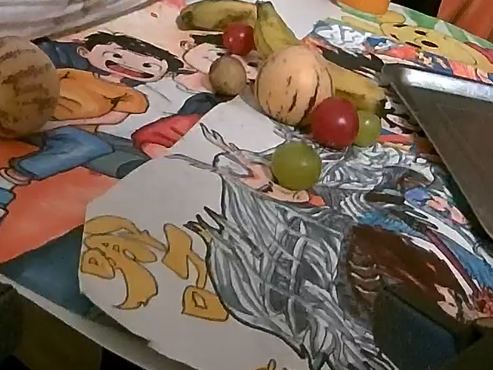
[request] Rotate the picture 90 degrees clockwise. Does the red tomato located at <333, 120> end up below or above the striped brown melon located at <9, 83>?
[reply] below
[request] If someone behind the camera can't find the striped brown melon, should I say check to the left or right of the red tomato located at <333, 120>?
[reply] left
